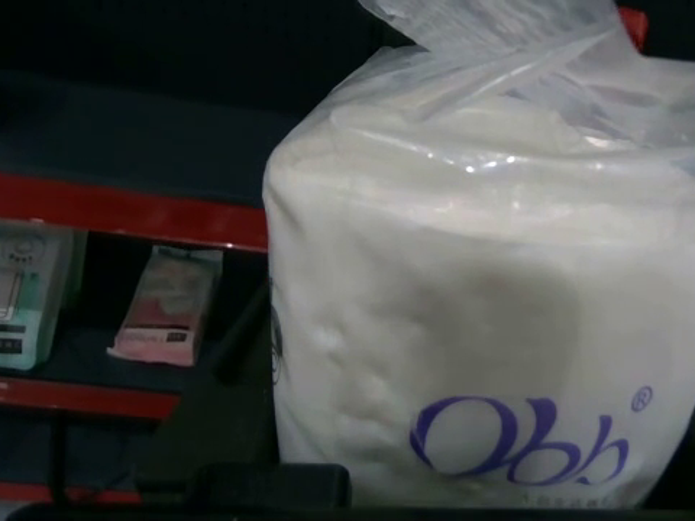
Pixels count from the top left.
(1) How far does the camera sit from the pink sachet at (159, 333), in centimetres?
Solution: around 71.0 centimetres
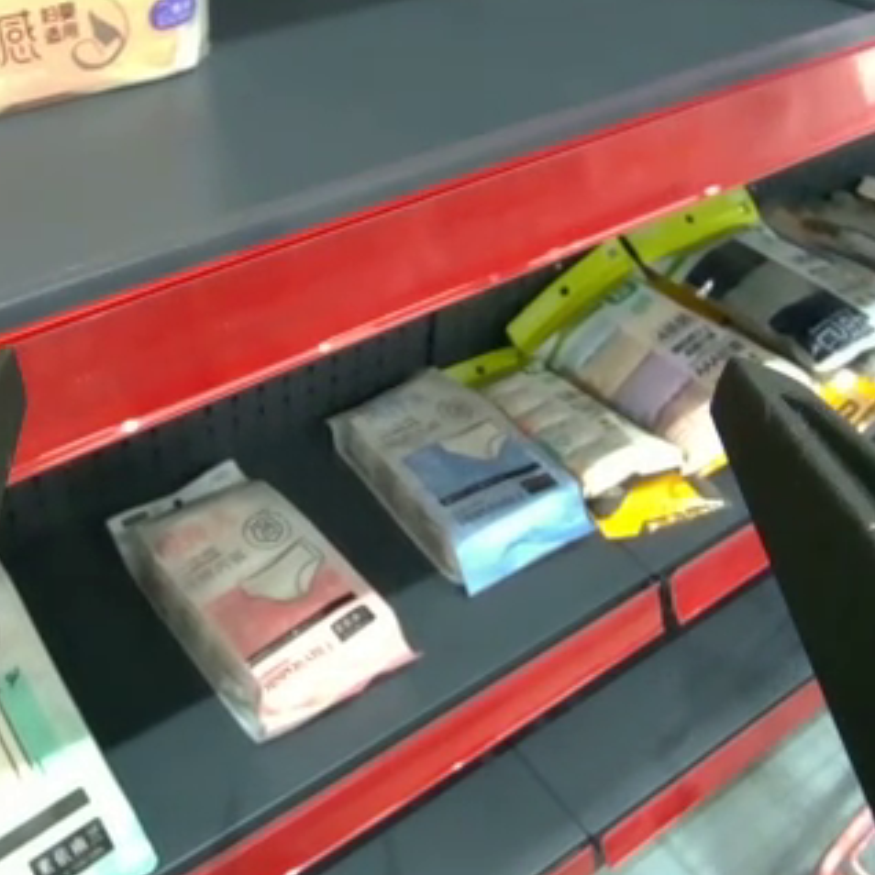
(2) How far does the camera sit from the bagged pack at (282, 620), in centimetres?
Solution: around 62.7 centimetres
